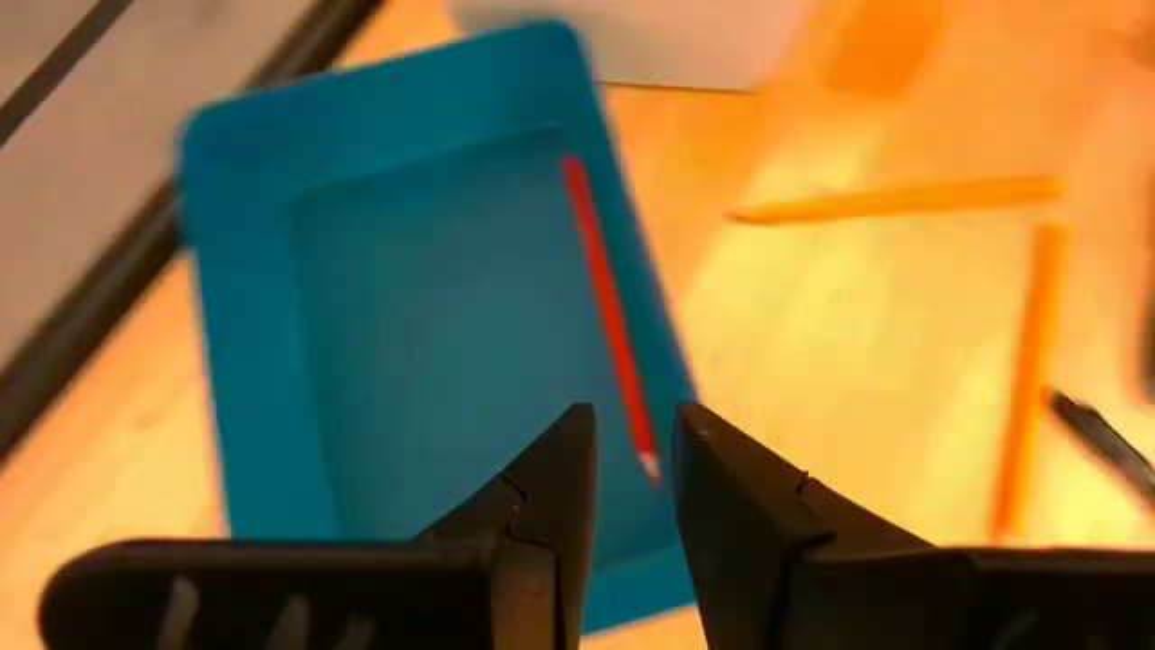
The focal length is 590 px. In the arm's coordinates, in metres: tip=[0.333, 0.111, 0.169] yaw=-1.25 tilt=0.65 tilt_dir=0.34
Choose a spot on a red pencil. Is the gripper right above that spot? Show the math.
Red pencil: at (607, 297)
Where the gripper would land: (610, 479)
Offset right in the image ≈ -0.001 m
Offset up in the image ≈ 0.090 m
Image right, in the arm's axes = (cos(yaw), sin(yaw)) = (cos(-1.25), sin(-1.25)) = (0.315, -0.949)
Image up, in the arm's axes = (-sin(yaw), cos(yaw)) = (0.949, 0.315)
Move = offset right · image right + offset up · image up = -0.001 · (0.315, -0.949) + 0.090 · (0.949, 0.315) = (0.085, 0.029) m
New position = tip + move = (0.333, 0.111) + (0.085, 0.029) = (0.418, 0.140) m
Length of the move = √(0.085² + 0.029²) = 0.090 m
Lined up (within 0.02 m)? 0.090 ≥ 0.02, so no
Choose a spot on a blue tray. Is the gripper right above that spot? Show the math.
Blue tray: at (406, 342)
Where the gripper would land: (610, 479)
Offset right in the image ≈ -0.100 m
Offset up in the image ≈ 0.066 m
Image right, in the arm's axes = (cos(yaw), sin(yaw)) = (cos(-1.25), sin(-1.25)) = (0.315, -0.949)
Image up, in the arm's axes = (-sin(yaw), cos(yaw)) = (0.949, 0.315)
Move = offset right · image right + offset up · image up = -0.100 · (0.315, -0.949) + 0.066 · (0.949, 0.315) = (0.031, 0.116) m
New position = tip + move = (0.333, 0.111) + (0.031, 0.116) = (0.364, 0.227) m
Length of the move = √(0.031² + 0.116²) = 0.120 m
Lined up (within 0.02 m)? 0.120 ≥ 0.02, so no
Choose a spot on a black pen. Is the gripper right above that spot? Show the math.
Black pen: at (1076, 414)
Where the gripper would land: (610, 479)
Offset right in the image ≈ 0.224 m
Offset up in the image ≈ 0.030 m
Image right, in the arm's axes = (cos(yaw), sin(yaw)) = (cos(-1.25), sin(-1.25)) = (0.315, -0.949)
Image up, in the arm's axes = (-sin(yaw), cos(yaw)) = (0.949, 0.315)
Move = offset right · image right + offset up · image up = 0.224 · (0.315, -0.949) + 0.030 · (0.949, 0.315) = (0.099, -0.203) m
New position = tip + move = (0.333, 0.111) + (0.099, -0.203) = (0.432, -0.092) m
Length of the move = √(0.099² + (-0.203)²) = 0.226 m
Lined up (within 0.02 m)? 0.226 ≥ 0.02, so no
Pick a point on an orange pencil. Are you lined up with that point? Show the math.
Orange pencil: at (1049, 255)
Where the gripper would land: (610, 479)
Offset right in the image ≈ 0.229 m
Offset up in the image ≈ 0.112 m
Image right, in the arm's axes = (cos(yaw), sin(yaw)) = (cos(-1.25), sin(-1.25)) = (0.315, -0.949)
Image up, in the arm's axes = (-sin(yaw), cos(yaw)) = (0.949, 0.315)
Move = offset right · image right + offset up · image up = 0.229 · (0.315, -0.949) + 0.112 · (0.949, 0.315) = (0.178, -0.182) m
New position = tip + move = (0.333, 0.111) + (0.178, -0.182) = (0.511, -0.071) m
Length of the move = √(0.178² + (-0.182)²) = 0.255 m
Lined up (within 0.02 m)? 0.255 ≥ 0.02, so no
